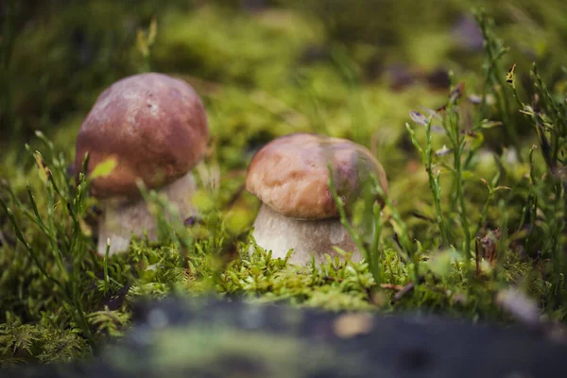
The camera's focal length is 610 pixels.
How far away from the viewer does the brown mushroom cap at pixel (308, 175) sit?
Approximately 24.7 cm
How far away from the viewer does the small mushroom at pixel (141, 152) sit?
Approximately 26.8 cm
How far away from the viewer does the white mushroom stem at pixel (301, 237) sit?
Approximately 26.0 cm
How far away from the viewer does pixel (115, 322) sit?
Approximately 22.5 cm
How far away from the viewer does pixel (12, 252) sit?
Approximately 29.4 cm
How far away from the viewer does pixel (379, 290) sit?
Approximately 22.5 cm
